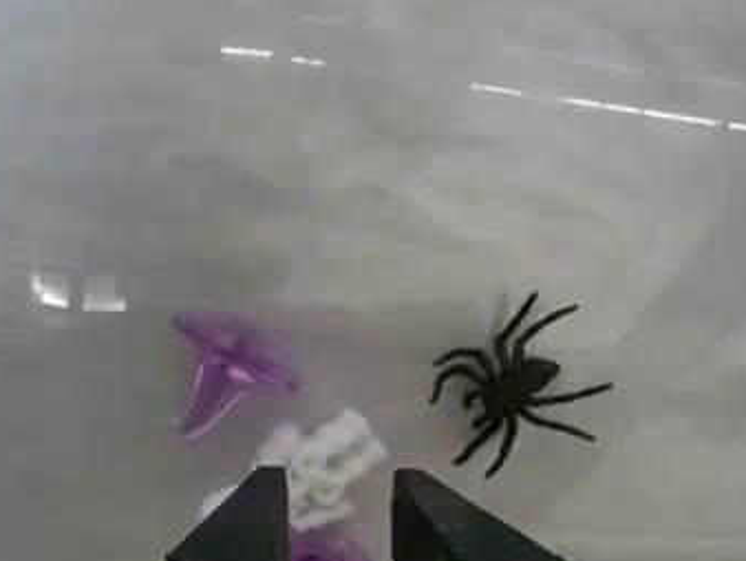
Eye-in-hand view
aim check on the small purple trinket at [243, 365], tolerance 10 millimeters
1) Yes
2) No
2
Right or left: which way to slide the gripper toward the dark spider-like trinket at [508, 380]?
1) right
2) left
1
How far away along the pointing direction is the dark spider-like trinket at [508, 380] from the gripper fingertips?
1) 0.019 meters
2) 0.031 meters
2
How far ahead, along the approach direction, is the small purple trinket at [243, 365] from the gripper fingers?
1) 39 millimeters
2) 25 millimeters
2
